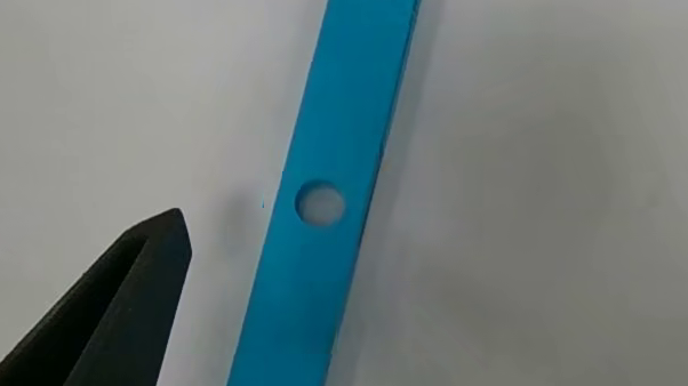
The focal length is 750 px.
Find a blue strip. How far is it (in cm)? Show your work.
Position in the image: (311, 251)
Edge pixels: (273, 206), (362, 229)
Span in the image = sqrt((362 - 273)^2 + (229 - 206)^2) = 92 px
Actual span ≈ 1.9 cm
Distance = focal length * actual span / span in the image = 750 * 1.9 / 92 = 15.5 cm
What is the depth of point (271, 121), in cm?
16.3
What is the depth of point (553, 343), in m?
0.155
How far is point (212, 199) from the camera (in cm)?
16.1
